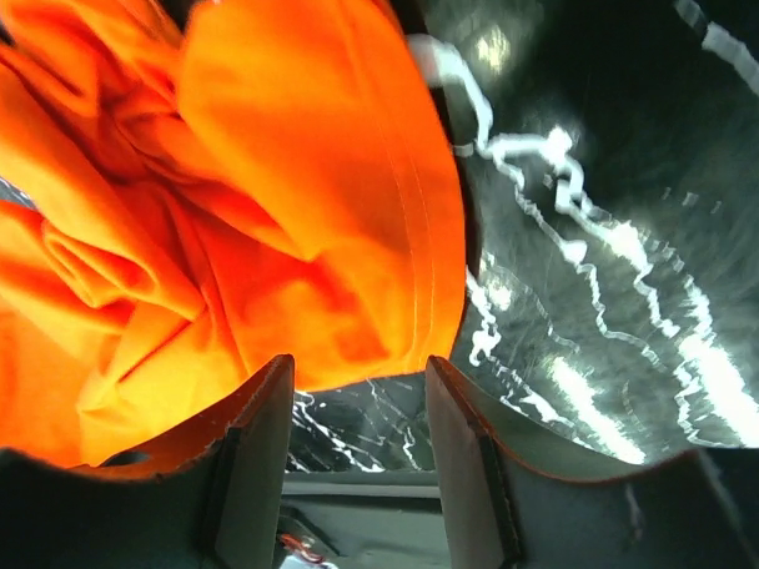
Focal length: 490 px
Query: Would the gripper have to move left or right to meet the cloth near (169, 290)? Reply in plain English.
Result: Compared with the jaws, the cloth near (169, 290) is off to the left.
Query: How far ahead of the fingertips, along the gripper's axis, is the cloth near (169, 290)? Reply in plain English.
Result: Looking down the gripper's axis, the fingertips are behind the cloth near (169, 290) by 3.6cm.
